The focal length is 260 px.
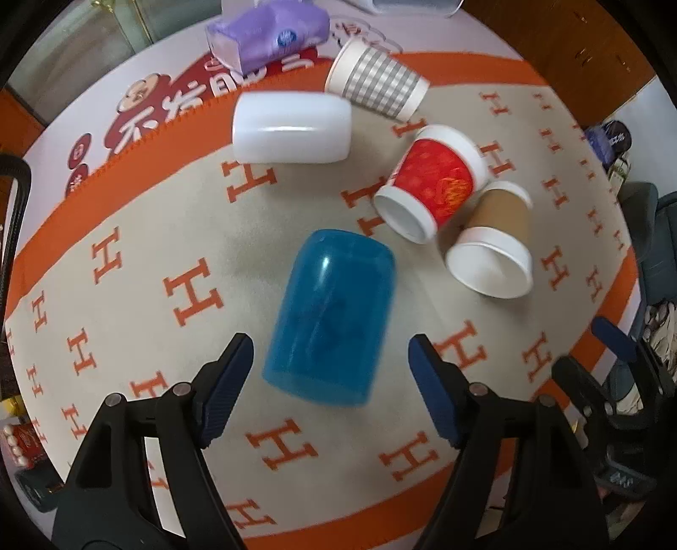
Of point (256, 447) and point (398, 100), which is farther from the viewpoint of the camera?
point (398, 100)

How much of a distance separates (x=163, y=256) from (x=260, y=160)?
0.425 ft

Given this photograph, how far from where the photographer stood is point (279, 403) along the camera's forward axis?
0.651ft

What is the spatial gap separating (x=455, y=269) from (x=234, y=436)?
0.839ft

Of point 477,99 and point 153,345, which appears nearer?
point 153,345

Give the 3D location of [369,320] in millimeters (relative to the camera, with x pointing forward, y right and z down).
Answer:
(167, 24, 35)

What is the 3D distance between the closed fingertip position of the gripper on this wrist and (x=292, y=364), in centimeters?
4.3

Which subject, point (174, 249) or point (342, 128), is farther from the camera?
point (174, 249)

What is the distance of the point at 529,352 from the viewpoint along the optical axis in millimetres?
221

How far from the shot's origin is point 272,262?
219mm

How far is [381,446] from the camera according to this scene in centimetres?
19.7

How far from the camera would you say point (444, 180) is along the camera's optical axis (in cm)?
17.6

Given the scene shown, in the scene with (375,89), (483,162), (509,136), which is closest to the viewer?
(483,162)

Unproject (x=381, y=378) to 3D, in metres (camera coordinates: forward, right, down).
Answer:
(0.209, 0.043, 0.098)

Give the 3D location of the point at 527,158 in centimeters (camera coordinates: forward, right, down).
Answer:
(26.9, 27.7, -15.3)

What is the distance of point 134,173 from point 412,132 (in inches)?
12.83

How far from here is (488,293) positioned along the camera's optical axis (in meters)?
0.219

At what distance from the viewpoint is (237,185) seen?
0.229 metres

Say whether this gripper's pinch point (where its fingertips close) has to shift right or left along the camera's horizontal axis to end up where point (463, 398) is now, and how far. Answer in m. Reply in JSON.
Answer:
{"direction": "right", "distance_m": 0.047}

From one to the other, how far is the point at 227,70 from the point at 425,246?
34.5cm

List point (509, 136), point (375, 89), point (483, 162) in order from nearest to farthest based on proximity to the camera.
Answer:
point (483, 162) < point (375, 89) < point (509, 136)

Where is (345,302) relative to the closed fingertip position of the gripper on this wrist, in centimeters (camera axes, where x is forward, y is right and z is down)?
(3.1, 0.9, -1.2)

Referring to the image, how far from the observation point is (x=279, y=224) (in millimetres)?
226

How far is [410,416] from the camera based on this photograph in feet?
0.668

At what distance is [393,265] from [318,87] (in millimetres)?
235

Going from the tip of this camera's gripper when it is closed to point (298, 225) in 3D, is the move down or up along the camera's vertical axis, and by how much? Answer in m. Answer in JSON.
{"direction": "up", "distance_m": 0.071}

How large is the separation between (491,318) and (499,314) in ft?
0.040
